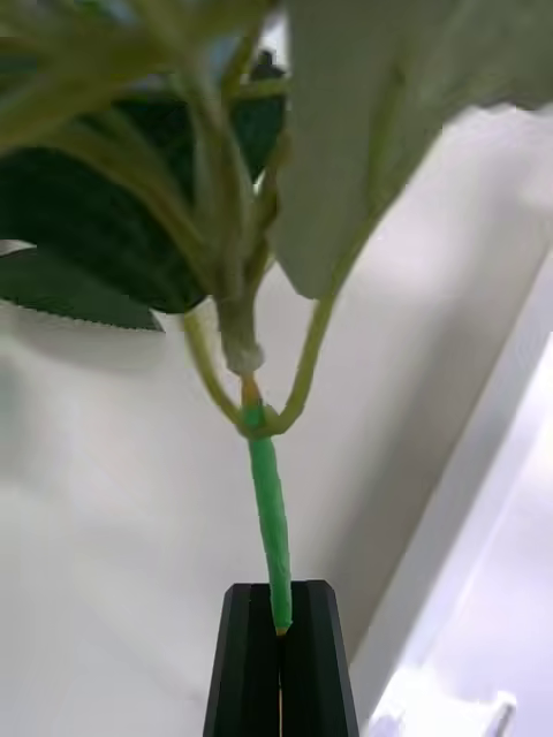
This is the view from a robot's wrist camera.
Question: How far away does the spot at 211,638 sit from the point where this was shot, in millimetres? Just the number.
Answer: 193

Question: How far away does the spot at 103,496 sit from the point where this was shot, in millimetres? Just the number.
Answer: 190

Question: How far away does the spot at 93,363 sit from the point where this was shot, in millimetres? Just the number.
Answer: 189

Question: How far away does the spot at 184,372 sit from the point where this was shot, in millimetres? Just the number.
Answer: 190

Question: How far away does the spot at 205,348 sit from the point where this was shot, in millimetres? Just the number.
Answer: 189

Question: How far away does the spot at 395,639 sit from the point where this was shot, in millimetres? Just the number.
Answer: 168

